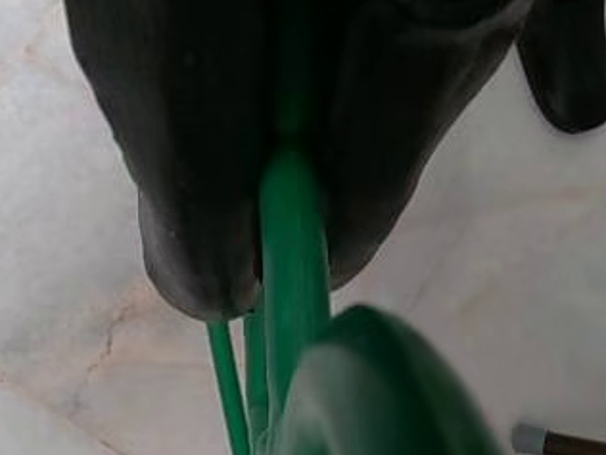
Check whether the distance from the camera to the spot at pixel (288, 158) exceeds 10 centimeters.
No
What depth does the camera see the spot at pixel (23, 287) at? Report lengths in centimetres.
62.9 centimeters
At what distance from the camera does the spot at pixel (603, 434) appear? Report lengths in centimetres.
68.4 centimeters
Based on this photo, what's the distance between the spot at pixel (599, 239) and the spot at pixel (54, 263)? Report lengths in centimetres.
47.7 centimeters
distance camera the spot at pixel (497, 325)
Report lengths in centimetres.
68.0 centimeters
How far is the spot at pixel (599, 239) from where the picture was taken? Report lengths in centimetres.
70.1 centimeters
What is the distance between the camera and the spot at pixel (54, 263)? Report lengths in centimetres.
63.4 centimeters
